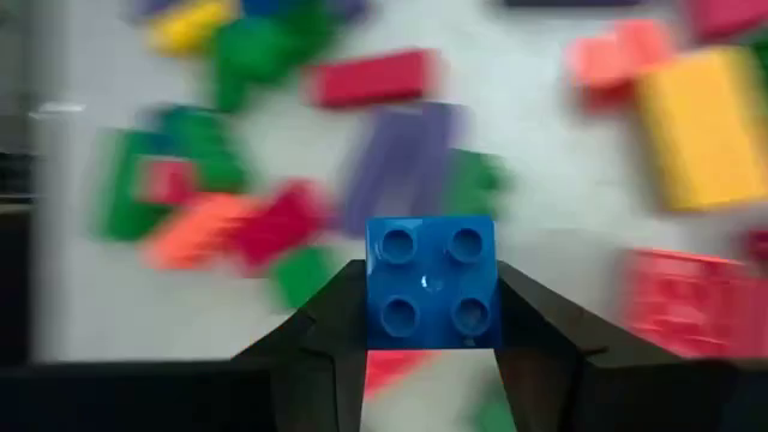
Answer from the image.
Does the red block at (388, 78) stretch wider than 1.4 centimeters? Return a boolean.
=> true
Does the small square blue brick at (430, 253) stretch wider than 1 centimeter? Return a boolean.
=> true
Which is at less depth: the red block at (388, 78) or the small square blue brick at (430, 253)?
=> small square blue brick
